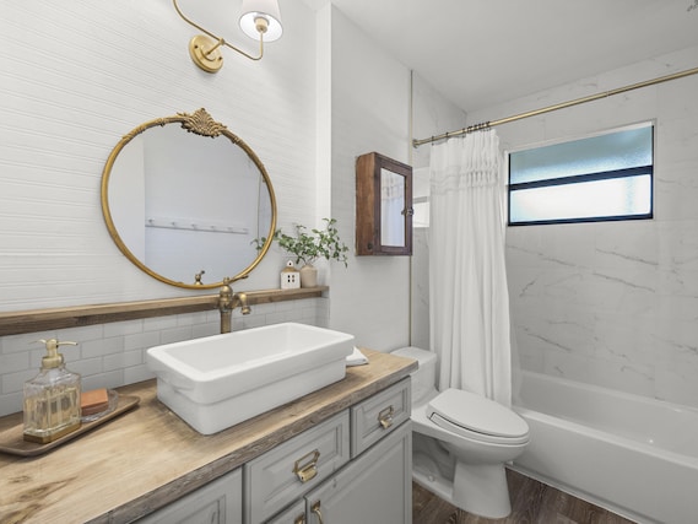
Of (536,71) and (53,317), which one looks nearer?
(53,317)

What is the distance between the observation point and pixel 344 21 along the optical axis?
1.79m

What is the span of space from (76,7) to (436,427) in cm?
215

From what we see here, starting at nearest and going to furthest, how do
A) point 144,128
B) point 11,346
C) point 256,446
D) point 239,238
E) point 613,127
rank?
1. point 256,446
2. point 11,346
3. point 144,128
4. point 239,238
5. point 613,127

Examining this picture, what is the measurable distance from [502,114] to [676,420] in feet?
7.93

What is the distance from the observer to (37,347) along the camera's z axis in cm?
94

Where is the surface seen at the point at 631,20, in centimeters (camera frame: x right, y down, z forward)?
(155, -132, 178)

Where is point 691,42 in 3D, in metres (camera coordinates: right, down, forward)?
(2.05, -1.32, 1.93)

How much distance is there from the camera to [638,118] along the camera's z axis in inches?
84.6

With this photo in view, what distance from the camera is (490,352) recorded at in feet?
6.42

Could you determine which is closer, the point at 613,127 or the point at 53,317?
the point at 53,317

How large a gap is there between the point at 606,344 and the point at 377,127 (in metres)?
2.15

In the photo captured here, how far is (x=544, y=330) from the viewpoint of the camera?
253 cm

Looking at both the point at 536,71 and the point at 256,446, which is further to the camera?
the point at 536,71

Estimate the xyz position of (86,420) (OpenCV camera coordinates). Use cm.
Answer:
(-62, 37, 81)

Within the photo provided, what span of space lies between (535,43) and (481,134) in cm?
66

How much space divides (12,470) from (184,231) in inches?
31.9

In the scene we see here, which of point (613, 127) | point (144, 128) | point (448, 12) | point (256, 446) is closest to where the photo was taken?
point (256, 446)

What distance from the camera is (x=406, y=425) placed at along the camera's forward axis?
1260 mm

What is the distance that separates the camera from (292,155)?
1.66m

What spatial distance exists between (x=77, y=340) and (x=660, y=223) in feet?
9.96

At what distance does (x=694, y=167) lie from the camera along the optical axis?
1.97m

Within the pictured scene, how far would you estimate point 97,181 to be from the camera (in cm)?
109
